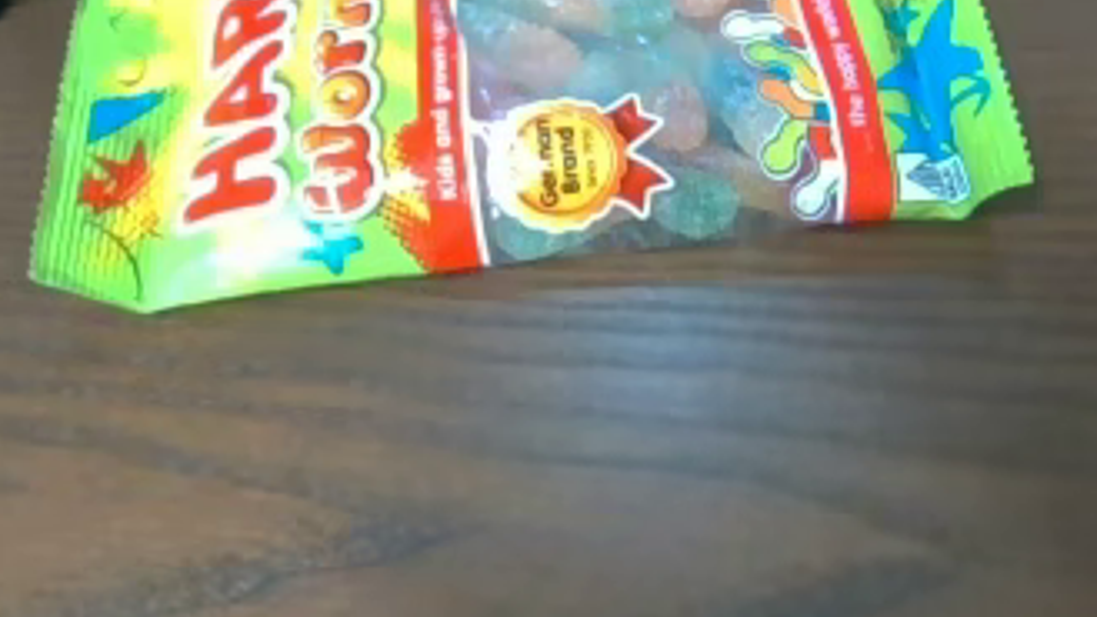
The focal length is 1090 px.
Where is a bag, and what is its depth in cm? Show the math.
Pixel: (425, 71)
Endpoints: (61, 91), (1008, 91)
Size in pixels = 1008 − 61 = 947 px
Physical size ≈ 19.0 cm
Depth = focal length × physical size ÷ size in pixels = 1090 × 19.0 ÷ 947 = 21.9 cm
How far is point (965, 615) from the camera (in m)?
0.174
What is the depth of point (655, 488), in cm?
19.1
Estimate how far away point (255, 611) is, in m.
0.192
